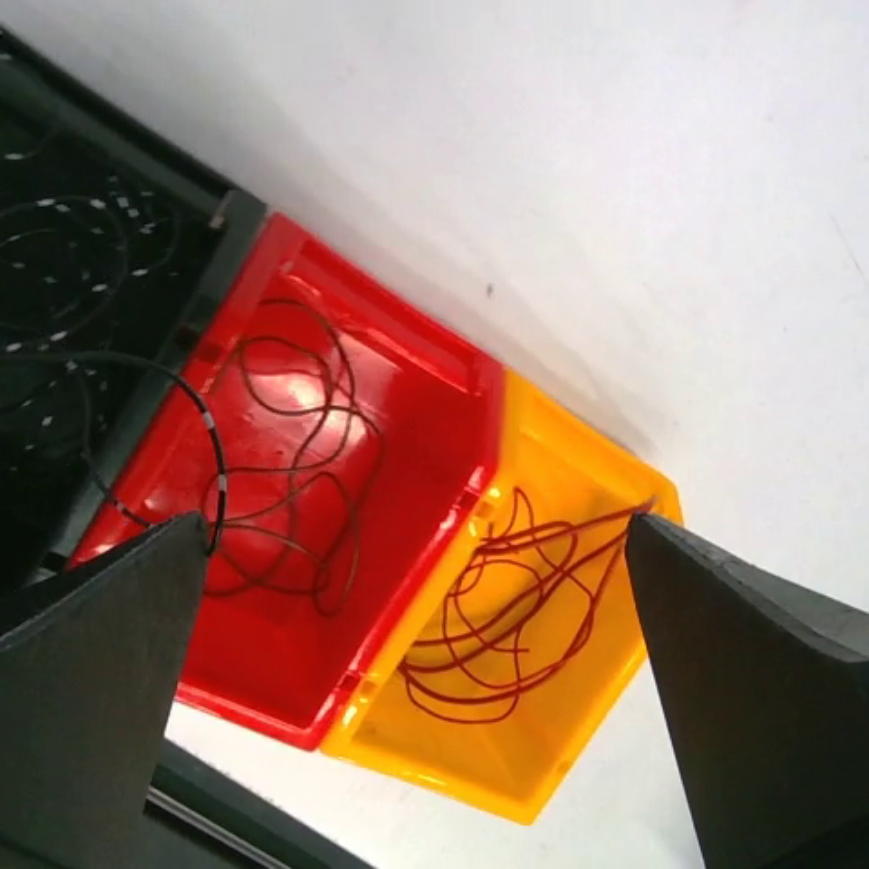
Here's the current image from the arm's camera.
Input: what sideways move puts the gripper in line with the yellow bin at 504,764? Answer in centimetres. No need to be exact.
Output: right by 4 centimetres
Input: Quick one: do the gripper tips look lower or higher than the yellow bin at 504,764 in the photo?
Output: higher
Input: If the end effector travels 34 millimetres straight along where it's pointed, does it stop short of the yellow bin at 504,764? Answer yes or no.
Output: no
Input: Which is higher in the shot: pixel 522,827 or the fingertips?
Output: the fingertips
